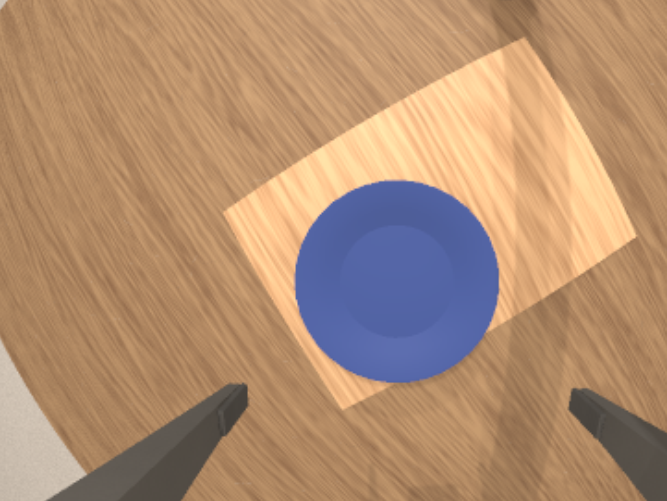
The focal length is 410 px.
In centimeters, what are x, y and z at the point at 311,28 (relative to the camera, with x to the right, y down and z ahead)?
(-3.0, -24.4, 40.9)

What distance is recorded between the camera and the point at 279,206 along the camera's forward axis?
42.5cm

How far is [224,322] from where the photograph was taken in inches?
17.59

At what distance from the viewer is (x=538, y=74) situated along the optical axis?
1.212ft

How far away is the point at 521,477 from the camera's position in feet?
1.316

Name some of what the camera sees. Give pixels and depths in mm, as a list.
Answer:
- plate [396,281]: 405 mm

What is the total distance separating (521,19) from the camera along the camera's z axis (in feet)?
1.211

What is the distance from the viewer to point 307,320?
40.7 cm

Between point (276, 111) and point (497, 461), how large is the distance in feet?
1.529

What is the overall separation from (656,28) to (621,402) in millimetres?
463

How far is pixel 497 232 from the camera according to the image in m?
0.389

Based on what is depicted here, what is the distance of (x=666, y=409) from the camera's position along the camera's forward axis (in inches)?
14.31

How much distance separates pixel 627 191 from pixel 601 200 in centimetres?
3.8

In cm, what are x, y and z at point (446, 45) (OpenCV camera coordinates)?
(11.4, -21.9, 38.6)
